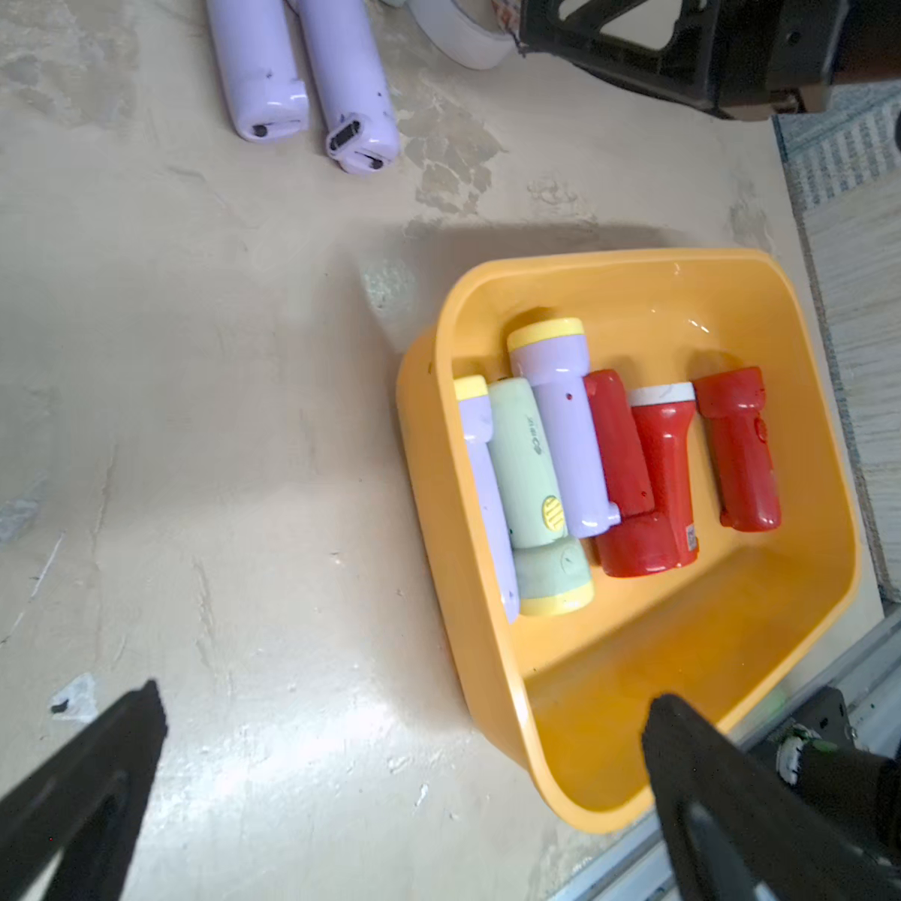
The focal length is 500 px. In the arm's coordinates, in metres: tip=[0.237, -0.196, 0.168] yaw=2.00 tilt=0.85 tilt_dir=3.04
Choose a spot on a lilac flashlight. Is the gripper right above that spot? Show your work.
Lilac flashlight: pixel (548, 345)
Going straight down, the gripper lands at: (240, 633)
Gap right in the picture ≈ 0.150 m
Gap up in the picture ≈ 0.141 m
Picture right, in the arm's axes = (cos(yaw), sin(yaw)) = (cos(2.00), sin(2.00)) = (-0.416, 0.909)
Picture up, in the arm's axes = (-sin(yaw), cos(yaw)) = (-0.909, -0.416)
Move = gap right · picture right + gap up · picture up = 0.150 · (-0.416, 0.909) + 0.141 · (-0.909, -0.416) = (-0.191, 0.078) m
Target = tip + move = (0.237, -0.196) + (-0.191, 0.078) = (0.046, -0.118) m
Distance to move = √((-0.191)² + 0.078²) = 0.206 m
Lined up (within 0.02 m)? 0.206 ≥ 0.02, so no
